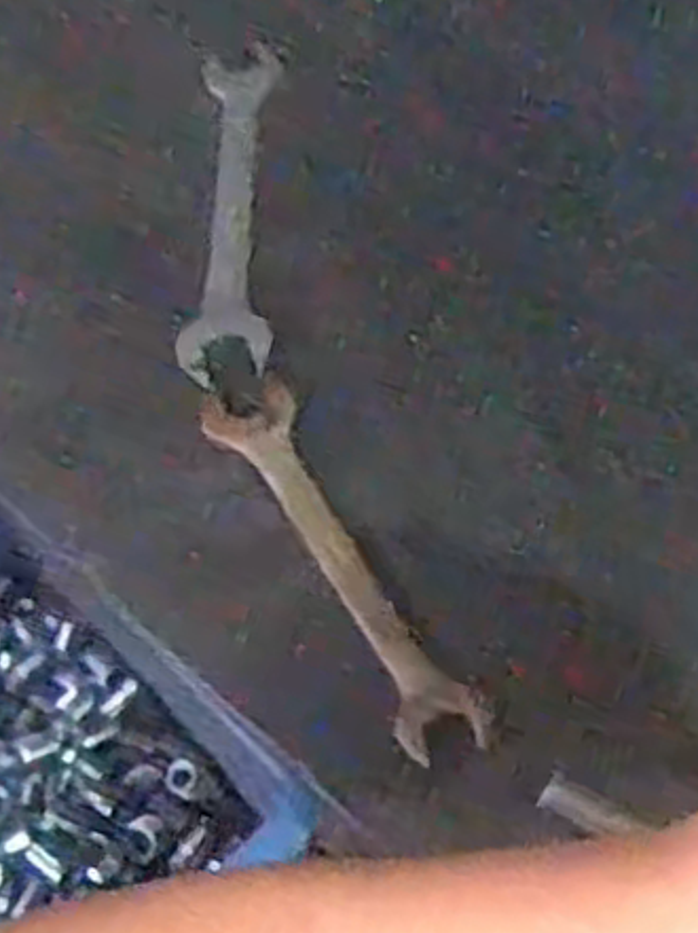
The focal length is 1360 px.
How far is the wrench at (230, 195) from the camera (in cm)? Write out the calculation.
Opposite edges: (219, 59), (206, 388)
Physical size parallel to the image plane ≈ 14.2 cm
Apparent size = √((219 - 206)² + (388 - 59)²) = 329 px
Distance from the camera = focal length × physical size / apparent size = 1360 × 14.2 / 329 = 58.7 cm
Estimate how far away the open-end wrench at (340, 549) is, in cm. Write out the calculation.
Opposite edges: (201, 399), (430, 765)
Physical size parallel to the image plane ≈ 16.2 cm
Apparent size = √((430 - 201)² + (765 - 399)²) = 432 px
Distance from the camera = focal length × physical size / apparent size = 1360 × 16.2 / 432 = 51.0 cm
